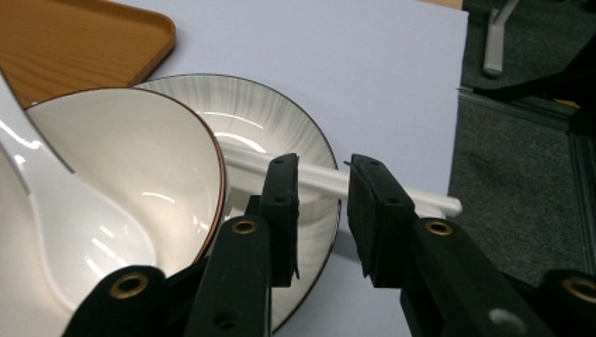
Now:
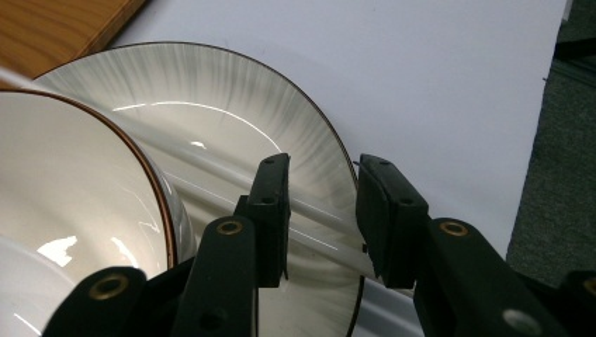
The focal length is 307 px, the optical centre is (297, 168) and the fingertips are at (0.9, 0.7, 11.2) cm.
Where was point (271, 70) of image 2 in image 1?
[267, 88]
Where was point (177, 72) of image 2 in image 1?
[196, 94]
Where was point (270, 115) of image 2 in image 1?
[265, 119]
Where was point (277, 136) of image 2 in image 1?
[271, 134]
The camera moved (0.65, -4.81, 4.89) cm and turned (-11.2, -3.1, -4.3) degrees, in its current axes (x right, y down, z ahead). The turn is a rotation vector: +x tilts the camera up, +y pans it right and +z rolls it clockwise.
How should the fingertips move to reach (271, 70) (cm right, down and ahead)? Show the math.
Match in image 1: (267, 88)
Lens distortion: small
Corrected for the turn = (267, 88) rotated by (11.2, 3.1, 4.3) degrees = (291, 18)
Parallax in y = 18 − 70 = -52 px
Pixels from centre = 18 − 168 = -150 px
Depth = (focal length × move down − pixels from centre × move ahead) / parallax = (307 × (-4.81) − (-150) × 4.89) / (-52) = (-1476.67 − (-733.5)) / (-52) = -743.17 / (-52) = 14.3 cm
Right of the camera = (x − centre x) × depth / focal length = (271 − 297) × 14.3 / 307 = -1.2 cm
Down from the camera = (y − centre y) × depth / focal length = (70 − 168) × 14.3 / 307 = -4.6 cm
From the fingertips = (right, down, depth) − fingertips = (-1.2, -4.6, 14.3) − (0.9, 0.7, 11.2) = (-2.1, -5.3, 3.1) cm
Between the fingers? no
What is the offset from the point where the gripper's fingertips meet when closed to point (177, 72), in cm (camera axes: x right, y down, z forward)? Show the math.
Match in image 1: (196, 94)
Lens distortion: small
Corrected for the turn = (196, 94) rotated by (11.2, 3.1, 4.3) degrees = (216, 21)
Parallax in y = 21 − 72 = -51 px
Pixels from centre = 21 − 168 = -147 px
Depth = (focal length × move down − pixels from centre × move ahead) / parallax = (307 × (-4.81) − (-147) × 4.89) / (-51) = (-1476.67 − (-718.83)) / (-51) = -757.84 / (-51) = 14.9 cm
Right of the camera = (x − centre x) × depth / focal length = (177 − 297) × 14.9 / 307 = -5.8 cm
Down from the camera = (y − centre y) × depth / focal length = (72 − 168) × 14.9 / 307 = -4.7 cm
From the fingertips = (right, down, depth) − fingertips = (-5.8, -4.7, 14.9) − (0.9, 0.7, 11.2) = (-6.7, -5.4, 3.7) cm
Between the fingers? no
